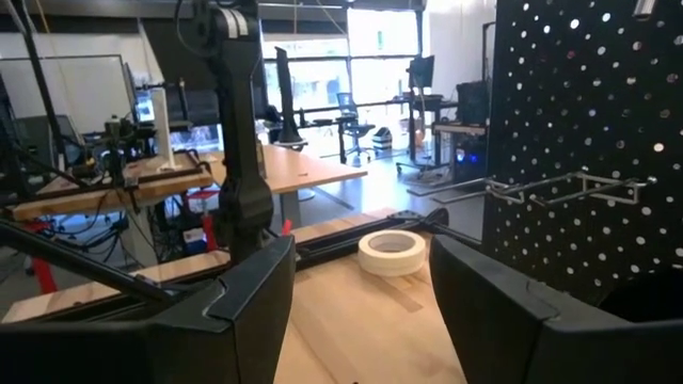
Q1. Checking: how far is the surface at x=92, y=166 from my camera right now?
Options: 2.4 ft | 0.5 ft | 5.1 ft | 1.1 ft
A1. 5.1 ft

Q2. Measure how far the surface at x=572, y=101 and the surface at x=169, y=61 are from each other.
Options: 14.7 ft | 62.4 ft | 23.8 ft | 38.5 ft
A2. 14.7 ft

Q3. How much distance separates the camera from the surface at x=158, y=30?
Options: 23.7 ft | 42.7 ft | 13.2 ft | 7.3 ft
A3. 13.2 ft

Q4. How far is the surface at x=158, y=30 away from the surface at x=282, y=124?
Options: 6.3 ft | 2.9 ft | 13.6 ft
A4. 6.3 ft

Q5. Q: distance between the surface at x=92, y=166 and the surface at x=429, y=220?
Options: 3.6 ft | 2.5 ft | 5.1 ft | 1.8 ft
A5. 5.1 ft

Q6. Which is the far one, the surface at x=572, y=101 or the surface at x=169, y=61?
Options: the surface at x=169, y=61 | the surface at x=572, y=101
A6. the surface at x=169, y=61

Q7. How far does the camera sit from the surface at x=282, y=124?
Options: 12.1 ft | 5.8 ft | 2.8 ft
A7. 12.1 ft

